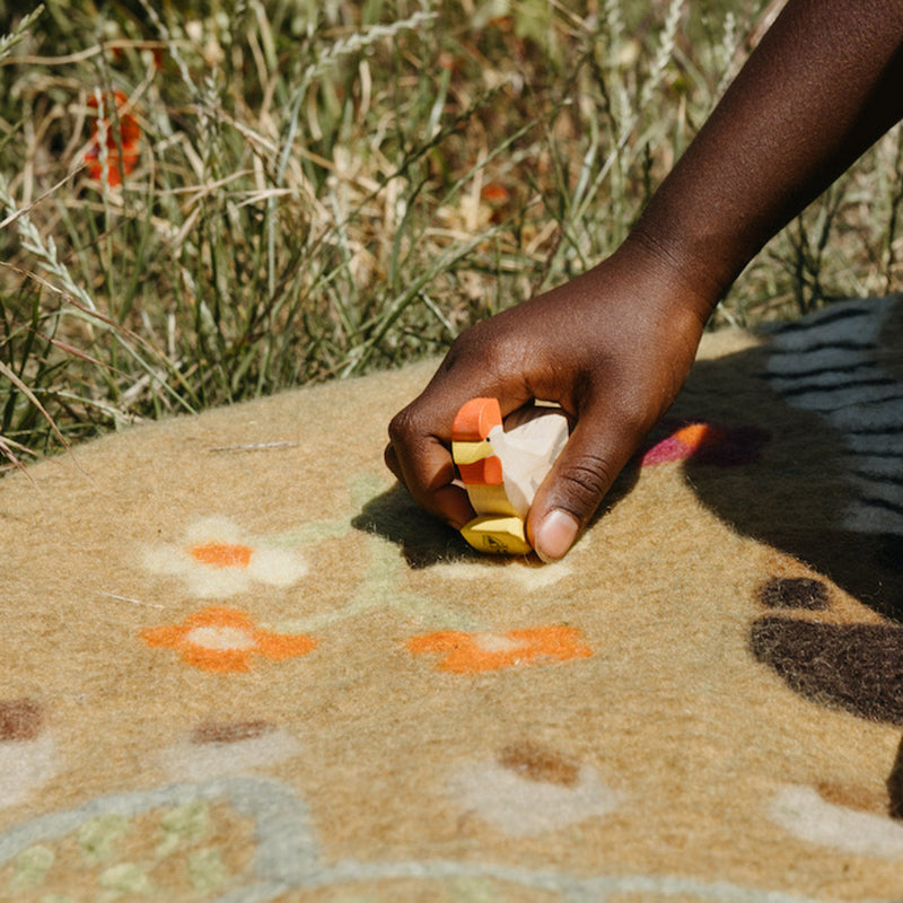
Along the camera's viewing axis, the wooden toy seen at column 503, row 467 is 58.2 centimetres out.
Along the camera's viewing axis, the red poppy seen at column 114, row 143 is 93.8 centimetres out.
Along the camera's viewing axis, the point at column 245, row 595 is 59.9 centimetres out.
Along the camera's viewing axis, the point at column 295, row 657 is 55.8 centimetres out.
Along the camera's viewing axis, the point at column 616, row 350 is 59.5 centimetres out.
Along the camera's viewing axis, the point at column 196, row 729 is 51.2 centimetres out.
